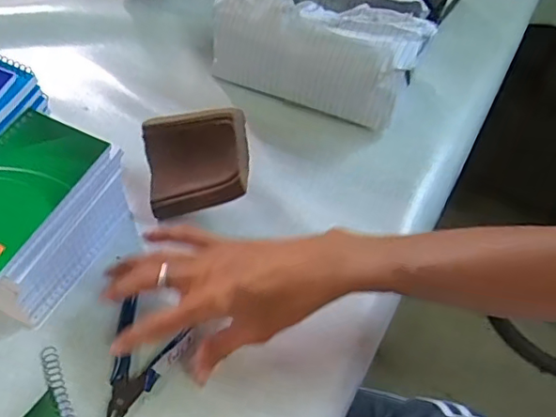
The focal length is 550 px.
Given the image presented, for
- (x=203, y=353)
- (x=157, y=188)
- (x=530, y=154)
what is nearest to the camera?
(x=203, y=353)

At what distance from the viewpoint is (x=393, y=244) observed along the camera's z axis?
0.400 meters

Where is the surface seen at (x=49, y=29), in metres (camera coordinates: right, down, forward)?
(-0.269, -0.210, 0.626)

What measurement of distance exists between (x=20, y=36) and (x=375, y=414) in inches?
22.69

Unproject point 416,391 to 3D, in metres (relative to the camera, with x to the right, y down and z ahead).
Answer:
(0.296, 0.404, 1.249)

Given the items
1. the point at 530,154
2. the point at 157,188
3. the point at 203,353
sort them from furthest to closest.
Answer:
the point at 530,154, the point at 157,188, the point at 203,353

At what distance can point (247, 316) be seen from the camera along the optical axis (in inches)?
14.26

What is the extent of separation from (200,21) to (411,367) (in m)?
0.914

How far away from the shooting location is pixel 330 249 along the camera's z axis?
14.92 inches

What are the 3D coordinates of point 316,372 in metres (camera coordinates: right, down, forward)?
(0.027, 0.123, 0.413)

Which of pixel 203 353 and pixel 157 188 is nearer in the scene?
pixel 203 353

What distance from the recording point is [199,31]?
0.629 meters

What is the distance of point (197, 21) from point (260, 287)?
0.386m

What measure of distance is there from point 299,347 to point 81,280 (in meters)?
0.185

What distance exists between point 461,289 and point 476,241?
0.037 m

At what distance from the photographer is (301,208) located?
1.682 ft

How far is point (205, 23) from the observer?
24.70 inches

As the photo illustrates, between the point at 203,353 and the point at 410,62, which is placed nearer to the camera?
the point at 203,353

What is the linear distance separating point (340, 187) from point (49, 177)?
0.869ft

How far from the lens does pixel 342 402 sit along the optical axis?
40.7 cm

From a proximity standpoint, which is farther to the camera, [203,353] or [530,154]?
[530,154]

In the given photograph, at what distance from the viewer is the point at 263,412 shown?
0.392 metres

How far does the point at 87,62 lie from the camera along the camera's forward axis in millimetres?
592
